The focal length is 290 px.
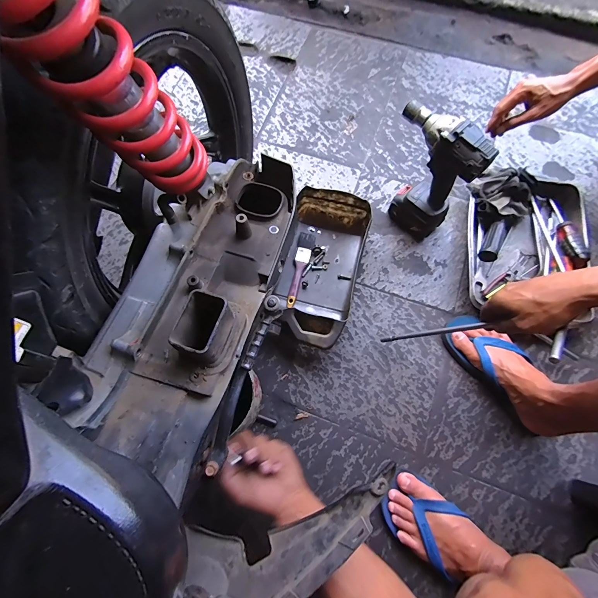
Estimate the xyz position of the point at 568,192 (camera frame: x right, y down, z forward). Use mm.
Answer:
(623, -247, 671)

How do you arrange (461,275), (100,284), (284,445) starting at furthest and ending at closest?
(461,275), (284,445), (100,284)

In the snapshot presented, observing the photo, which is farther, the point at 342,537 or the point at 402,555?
the point at 402,555

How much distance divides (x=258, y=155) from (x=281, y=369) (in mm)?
559

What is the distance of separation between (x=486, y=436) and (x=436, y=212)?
46.2 centimetres

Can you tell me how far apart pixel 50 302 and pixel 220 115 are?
0.400 meters

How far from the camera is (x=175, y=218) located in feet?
1.105

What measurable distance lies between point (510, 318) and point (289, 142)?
0.669m

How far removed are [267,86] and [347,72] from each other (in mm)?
239

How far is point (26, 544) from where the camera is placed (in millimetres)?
122

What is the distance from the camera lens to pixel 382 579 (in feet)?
1.196

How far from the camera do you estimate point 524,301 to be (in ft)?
1.183

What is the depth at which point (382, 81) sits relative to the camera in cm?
84.3

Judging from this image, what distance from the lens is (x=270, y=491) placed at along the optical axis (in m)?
0.390

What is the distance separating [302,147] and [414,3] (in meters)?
0.768

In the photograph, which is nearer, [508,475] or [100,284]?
[100,284]

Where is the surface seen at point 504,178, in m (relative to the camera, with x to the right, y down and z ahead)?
(0.467, -0.272, 0.656)

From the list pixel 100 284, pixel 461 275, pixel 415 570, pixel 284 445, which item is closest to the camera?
pixel 100 284

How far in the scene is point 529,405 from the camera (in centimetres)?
51.6

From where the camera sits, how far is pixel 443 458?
56.0cm

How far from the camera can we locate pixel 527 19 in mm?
965

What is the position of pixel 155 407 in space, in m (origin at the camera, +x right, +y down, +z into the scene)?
(-0.131, 0.100, 0.265)

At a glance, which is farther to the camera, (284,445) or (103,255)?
(103,255)
